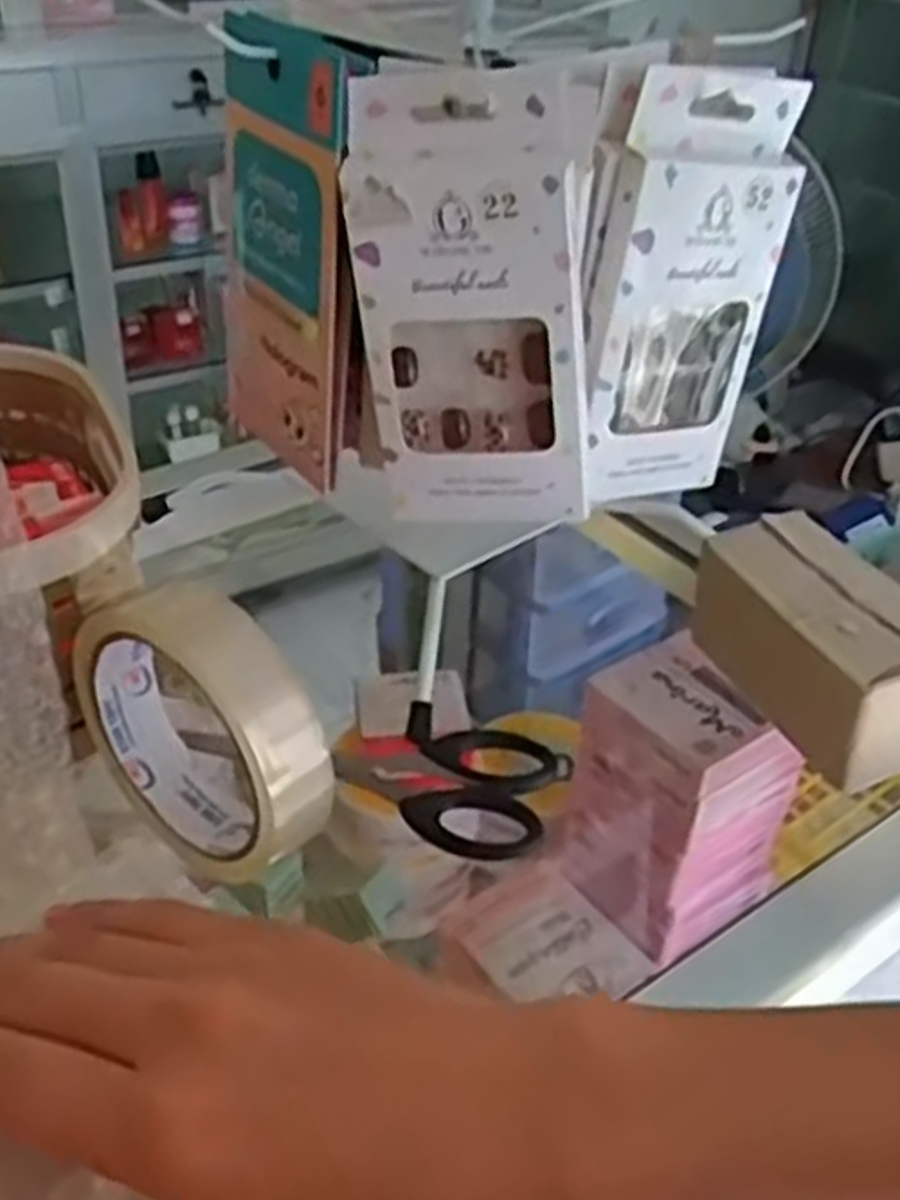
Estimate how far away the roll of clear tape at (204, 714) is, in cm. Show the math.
Opposite edges: (128, 596), (282, 859)
True size ≈ 9.5 cm
Size in pixels = √((282 - 128)² + (859 - 596)²) = 305 px
Focal length ≈ 1210 px
Distance from the camera = focal length · true size / size in pixels = 1210 · 9.5 / 305 = 37.7 cm
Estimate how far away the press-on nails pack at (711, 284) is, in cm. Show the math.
Opposite edges: (709, 65), (648, 498)
True size ≈ 14.9 cm
Size in pixels = √((709 - 648)² + (498 - 65)²) = 437 px
Distance from the camera = focal length · true size / size in pixels = 1210 · 14.9 / 437 = 41.3 cm
